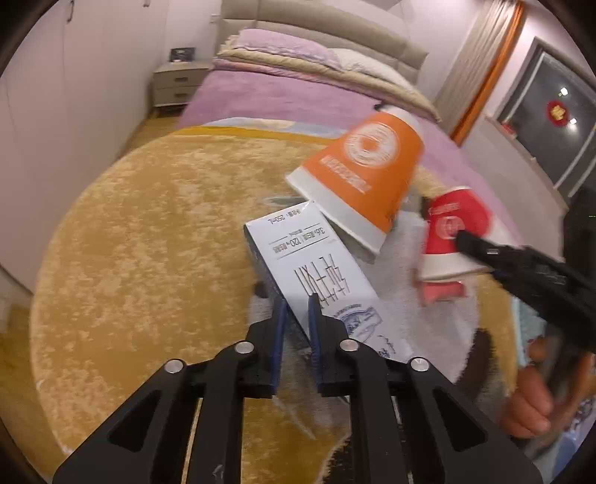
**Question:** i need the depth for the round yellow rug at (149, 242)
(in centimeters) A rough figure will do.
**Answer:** 15

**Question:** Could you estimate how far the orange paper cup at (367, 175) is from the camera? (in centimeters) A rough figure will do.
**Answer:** 16

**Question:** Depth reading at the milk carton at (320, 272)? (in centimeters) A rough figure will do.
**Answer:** 13

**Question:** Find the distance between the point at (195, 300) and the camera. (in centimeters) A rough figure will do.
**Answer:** 14

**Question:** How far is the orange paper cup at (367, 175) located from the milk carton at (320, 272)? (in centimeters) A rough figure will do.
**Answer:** 8

